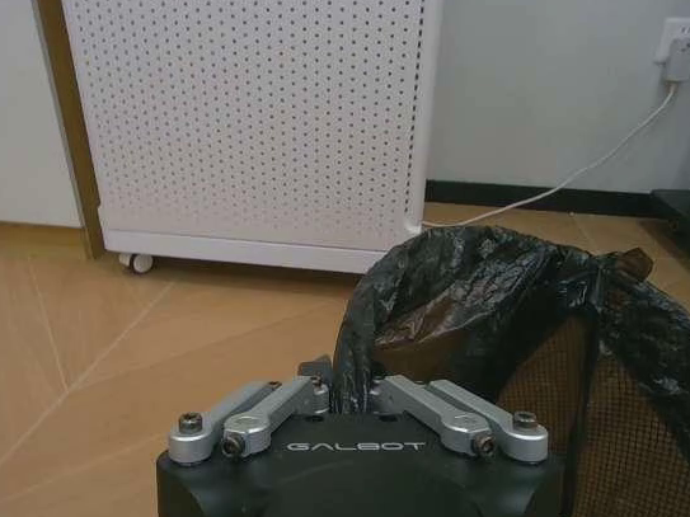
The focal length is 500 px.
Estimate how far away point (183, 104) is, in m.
0.769
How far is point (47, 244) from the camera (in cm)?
105.5
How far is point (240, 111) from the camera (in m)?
0.755
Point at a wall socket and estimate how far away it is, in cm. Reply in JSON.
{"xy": [677, 27], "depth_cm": 102.9}
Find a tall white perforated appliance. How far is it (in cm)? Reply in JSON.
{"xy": [257, 78], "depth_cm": 72.8}
